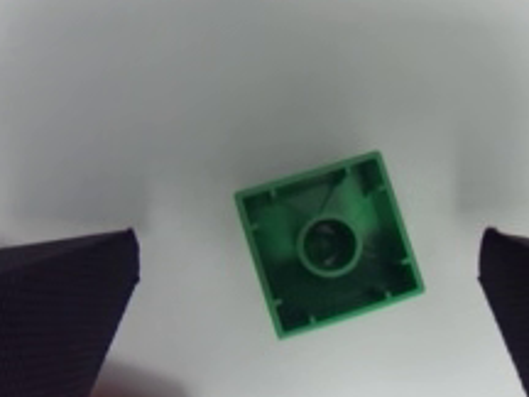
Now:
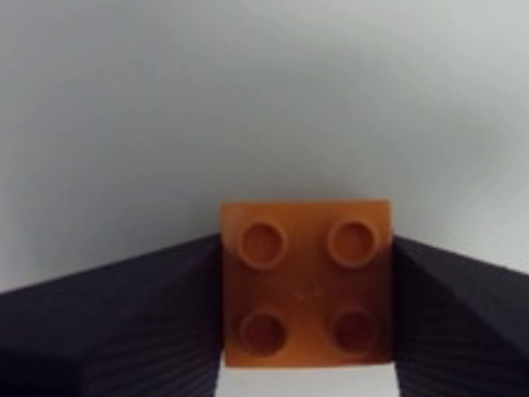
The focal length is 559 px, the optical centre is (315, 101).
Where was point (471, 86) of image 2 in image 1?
[336, 376]
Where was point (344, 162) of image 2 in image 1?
out of view
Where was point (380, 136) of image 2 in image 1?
[236, 393]
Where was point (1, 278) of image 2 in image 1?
out of view
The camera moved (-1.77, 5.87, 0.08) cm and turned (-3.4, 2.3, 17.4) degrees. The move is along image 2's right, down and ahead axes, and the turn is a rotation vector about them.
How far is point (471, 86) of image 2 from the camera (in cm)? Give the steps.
Same point in image 1: (336, 376)
Lens distortion: too large to triangulate
Depth by eye: about 12.6 cm
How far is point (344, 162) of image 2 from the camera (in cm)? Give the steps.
Same point in image 1: out of view, so can't triangulate
Depth by eye: about 12.1 cm
